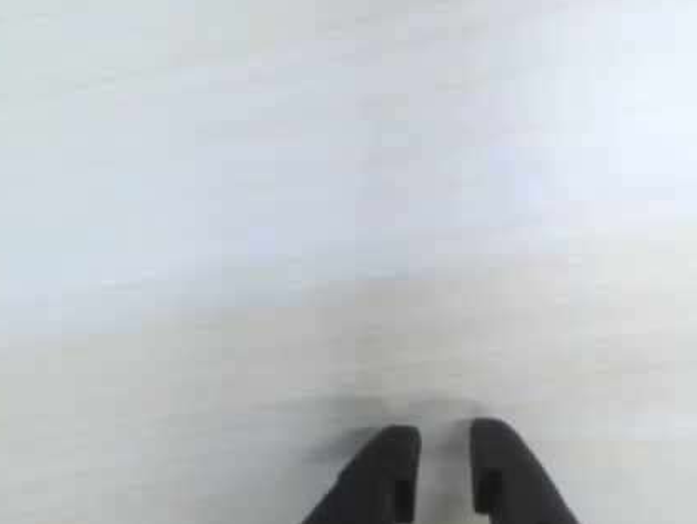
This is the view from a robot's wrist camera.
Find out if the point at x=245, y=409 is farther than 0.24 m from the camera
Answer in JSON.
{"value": false}
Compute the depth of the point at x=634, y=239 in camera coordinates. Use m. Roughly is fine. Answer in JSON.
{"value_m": 0.12}
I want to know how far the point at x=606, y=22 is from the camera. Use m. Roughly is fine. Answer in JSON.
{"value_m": 0.12}
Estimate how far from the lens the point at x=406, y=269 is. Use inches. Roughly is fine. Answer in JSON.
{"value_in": 5}
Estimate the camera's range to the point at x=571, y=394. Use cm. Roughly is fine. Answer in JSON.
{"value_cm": 12}
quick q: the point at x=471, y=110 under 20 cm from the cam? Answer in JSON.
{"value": true}
